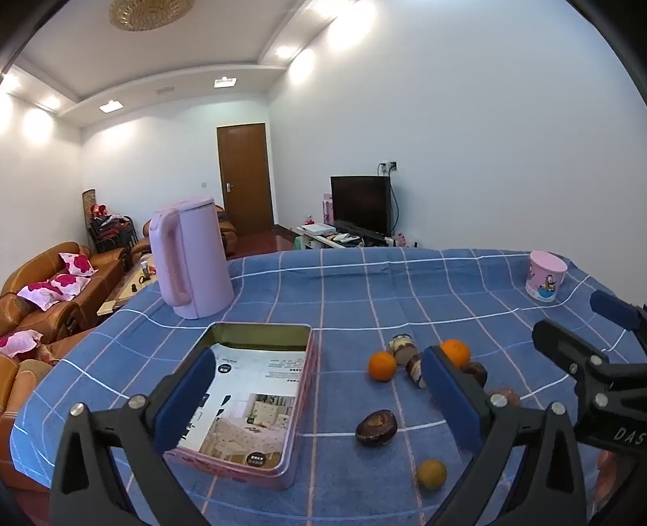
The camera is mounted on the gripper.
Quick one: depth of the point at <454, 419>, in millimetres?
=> Its depth is about 64 millimetres.
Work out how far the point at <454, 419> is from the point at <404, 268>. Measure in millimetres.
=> ~454 millimetres
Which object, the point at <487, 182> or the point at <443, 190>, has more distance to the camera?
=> The point at <443, 190>, it's more distant.
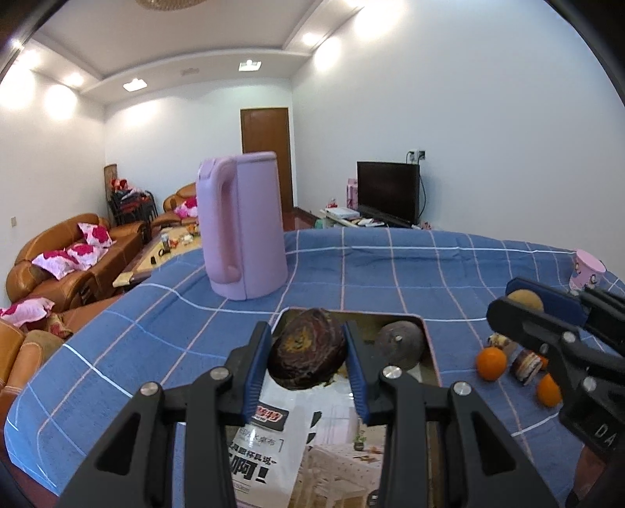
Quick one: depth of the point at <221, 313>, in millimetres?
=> Its depth is about 323 millimetres.
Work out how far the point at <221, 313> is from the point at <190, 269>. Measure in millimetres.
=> ~136 millimetres
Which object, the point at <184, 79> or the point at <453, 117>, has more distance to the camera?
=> The point at <184, 79>, it's more distant.
